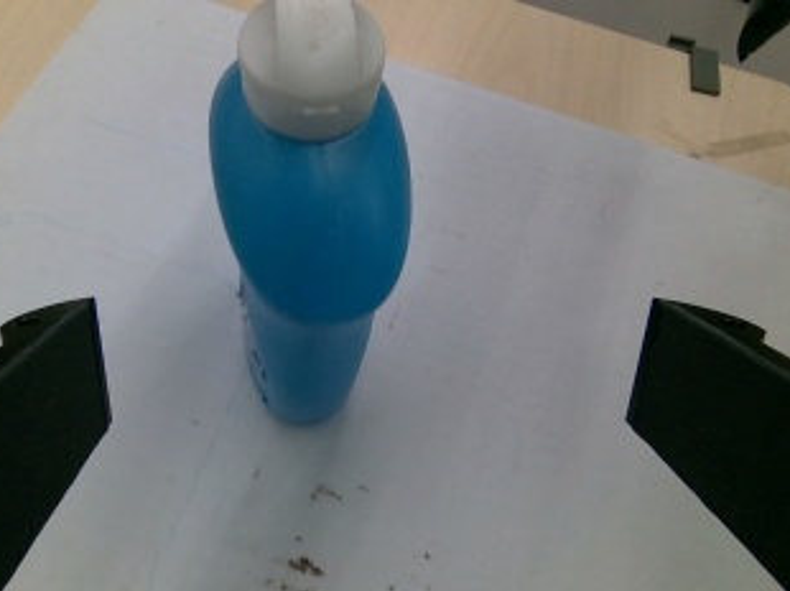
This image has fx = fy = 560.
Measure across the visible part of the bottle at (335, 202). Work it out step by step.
Actual size: about 4.8 cm
Edges: (224, 224), (409, 189)
Size in pixels = sqrt((409 - 224)^2 + (224 - 189)^2) = 188 px
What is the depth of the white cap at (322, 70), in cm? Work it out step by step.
Actual size: about 2.9 cm
Edges: (243, 70), (380, 70)
Size in pixels = 380 - 243 = 137 px
Depth = focal length * actual size / size in pixels = 560 * 2.9 / 137 = 11.9 cm
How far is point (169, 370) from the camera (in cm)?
28.2
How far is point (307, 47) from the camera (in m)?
0.11
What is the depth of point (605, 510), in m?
0.27
